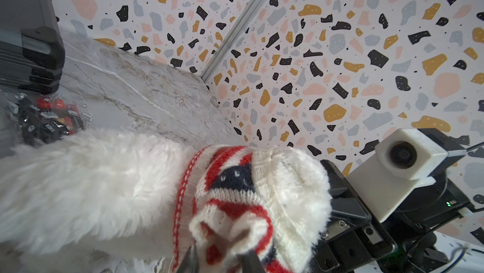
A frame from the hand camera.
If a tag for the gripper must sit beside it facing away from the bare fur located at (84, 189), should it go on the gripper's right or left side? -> Right.
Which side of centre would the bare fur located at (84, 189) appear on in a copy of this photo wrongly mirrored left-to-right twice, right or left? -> Left.
